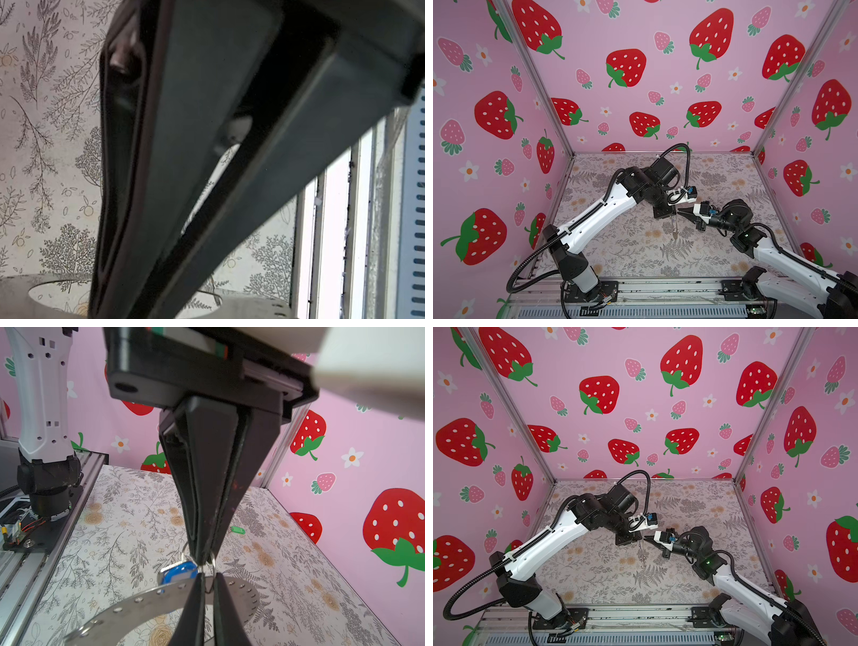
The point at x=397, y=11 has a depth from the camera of 8 cm.
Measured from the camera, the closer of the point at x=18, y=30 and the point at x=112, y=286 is the point at x=112, y=286.
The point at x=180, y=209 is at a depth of 8 cm.
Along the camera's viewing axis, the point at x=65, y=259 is 33 cm out.
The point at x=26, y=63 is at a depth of 34 cm.
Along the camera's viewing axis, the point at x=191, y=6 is 6 cm out.
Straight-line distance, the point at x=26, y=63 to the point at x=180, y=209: 33 cm.
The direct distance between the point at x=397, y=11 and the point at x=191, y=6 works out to 4 cm.
